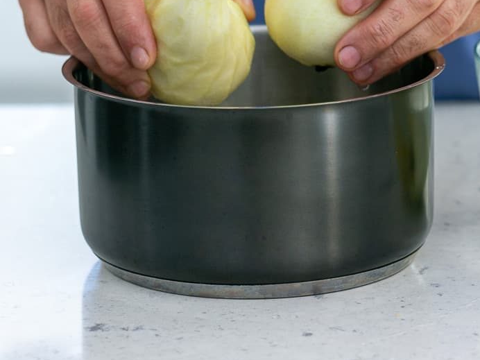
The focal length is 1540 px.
Q1. Depth reading at the pot rim? Answer in meters. Digits only.
A1. 0.757

Q2. How far does the camera sit from the surface at (227, 15)? Answer in meters. Digits only.
A2. 0.752

Q3. Checking: how far is the dark metal pot body from my camera right now? Answer in meters. Digits only.
A3. 0.715

Q4. What's the distance to the pot base from the camera position? Answer in meters. Digits only.
A4. 0.748

Q5. camera to the surface at (127, 202) distance pls
Answer in meters. Digits only.
A5. 0.740

Q6. Tell me the distance from the camera to the surface at (317, 117). Answer in meters. Digits only.
A6. 0.714

Q7. dist the dark metal pot body at (258, 174) to the pot base at (263, 288)? Answer in meters. Digits only.
A7. 0.067

Q8. From the camera, how far is the surface at (165, 168)? Answer in meters. Digits only.
A8. 0.723

